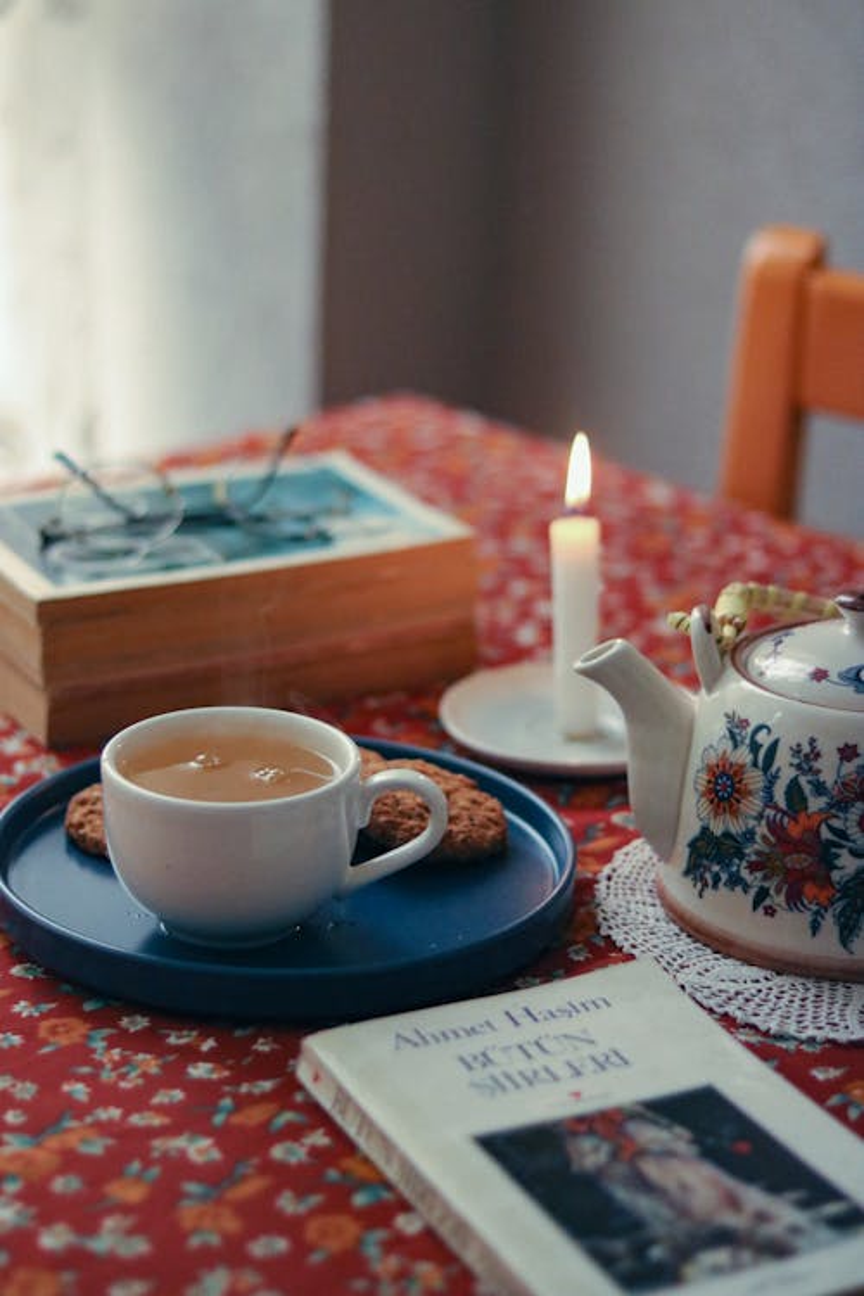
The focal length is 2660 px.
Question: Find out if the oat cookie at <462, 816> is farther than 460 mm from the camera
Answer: Yes.

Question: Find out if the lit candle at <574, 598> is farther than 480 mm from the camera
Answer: Yes.

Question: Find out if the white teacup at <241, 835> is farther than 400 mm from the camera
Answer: Yes.

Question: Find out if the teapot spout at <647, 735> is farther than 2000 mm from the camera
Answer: No.

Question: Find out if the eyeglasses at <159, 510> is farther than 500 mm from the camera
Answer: Yes.

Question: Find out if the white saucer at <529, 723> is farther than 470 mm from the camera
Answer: Yes.

